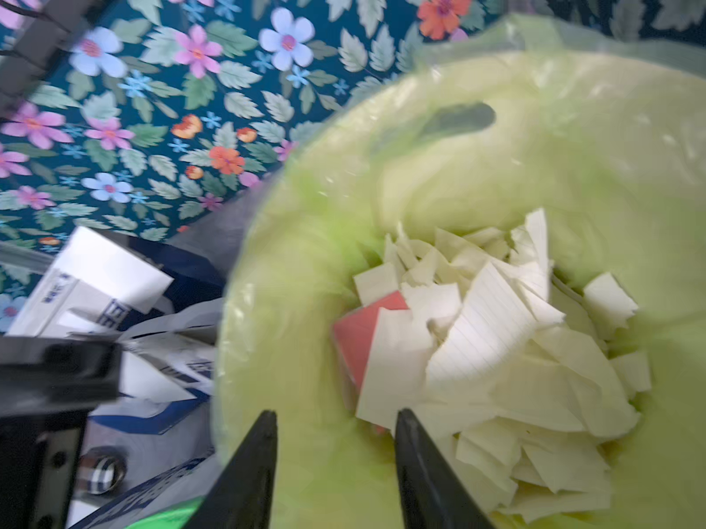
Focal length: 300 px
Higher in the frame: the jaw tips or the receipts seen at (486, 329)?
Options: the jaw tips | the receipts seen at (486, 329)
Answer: the receipts seen at (486, 329)
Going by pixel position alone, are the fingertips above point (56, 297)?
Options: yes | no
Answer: no
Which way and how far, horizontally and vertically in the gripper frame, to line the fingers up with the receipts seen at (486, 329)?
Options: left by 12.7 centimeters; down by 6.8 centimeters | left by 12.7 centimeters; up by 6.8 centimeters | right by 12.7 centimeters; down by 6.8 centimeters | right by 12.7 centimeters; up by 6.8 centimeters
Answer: right by 12.7 centimeters; down by 6.8 centimeters
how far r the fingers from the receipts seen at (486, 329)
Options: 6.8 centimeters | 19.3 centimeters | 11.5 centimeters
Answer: 19.3 centimeters
